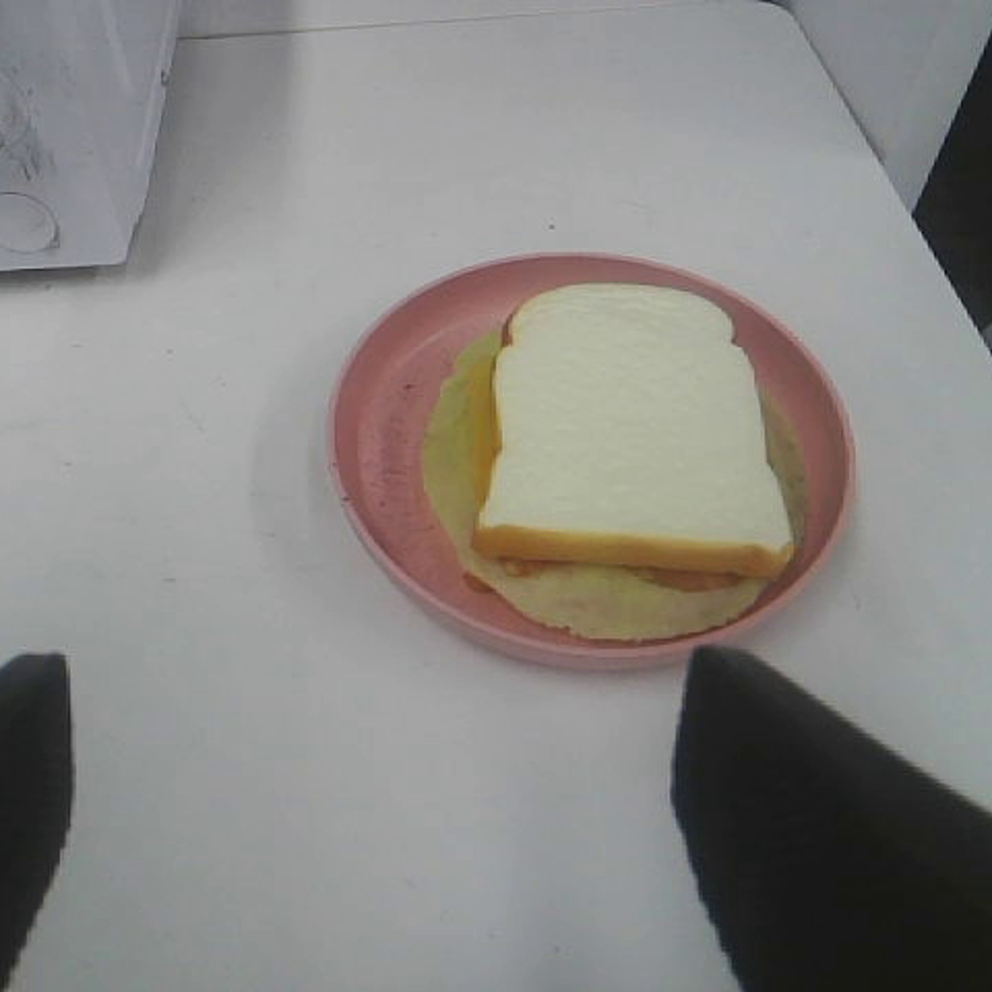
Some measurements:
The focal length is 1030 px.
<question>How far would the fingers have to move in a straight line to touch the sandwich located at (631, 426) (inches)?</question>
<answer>approx. 11.3 inches</answer>
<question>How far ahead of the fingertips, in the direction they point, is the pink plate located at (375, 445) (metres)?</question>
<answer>approx. 0.312 metres</answer>
